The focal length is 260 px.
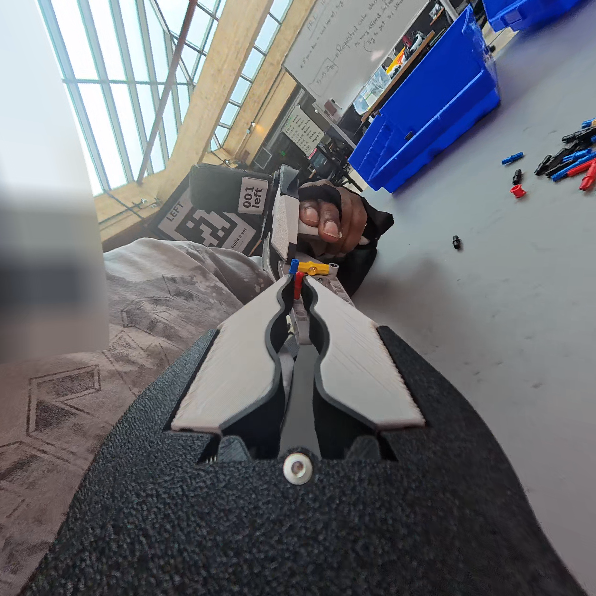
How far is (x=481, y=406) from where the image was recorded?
133 mm

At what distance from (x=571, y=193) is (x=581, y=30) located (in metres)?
0.31

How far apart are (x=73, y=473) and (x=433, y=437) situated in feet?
0.84

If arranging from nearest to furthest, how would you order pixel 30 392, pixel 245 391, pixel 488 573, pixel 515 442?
pixel 488 573 → pixel 245 391 → pixel 515 442 → pixel 30 392

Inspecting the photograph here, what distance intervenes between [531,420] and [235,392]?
131 millimetres

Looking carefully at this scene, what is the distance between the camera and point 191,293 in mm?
361

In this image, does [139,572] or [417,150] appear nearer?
[139,572]

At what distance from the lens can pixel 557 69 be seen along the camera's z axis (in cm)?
28.9

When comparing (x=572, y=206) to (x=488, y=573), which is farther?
(x=572, y=206)

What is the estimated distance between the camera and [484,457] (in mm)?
56

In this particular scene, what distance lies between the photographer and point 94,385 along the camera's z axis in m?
0.23

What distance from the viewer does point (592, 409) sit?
0.10m

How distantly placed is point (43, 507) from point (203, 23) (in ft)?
24.05

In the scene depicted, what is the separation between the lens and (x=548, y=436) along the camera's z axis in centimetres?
10.5

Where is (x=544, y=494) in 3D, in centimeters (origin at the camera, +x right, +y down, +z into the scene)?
(9.3, 7.4, 9.6)

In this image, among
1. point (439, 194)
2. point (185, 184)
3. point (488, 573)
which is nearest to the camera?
point (488, 573)

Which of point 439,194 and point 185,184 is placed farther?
point 185,184

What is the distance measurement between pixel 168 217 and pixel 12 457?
2.633ft

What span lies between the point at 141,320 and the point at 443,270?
31.6 cm

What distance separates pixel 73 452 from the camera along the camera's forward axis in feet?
0.66

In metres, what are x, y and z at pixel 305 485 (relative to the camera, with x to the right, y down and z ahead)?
(0.001, 0.038, 0.051)

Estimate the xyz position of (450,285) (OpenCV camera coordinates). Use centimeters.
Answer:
(12.4, -1.0, 21.0)

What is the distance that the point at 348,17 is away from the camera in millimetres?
1807
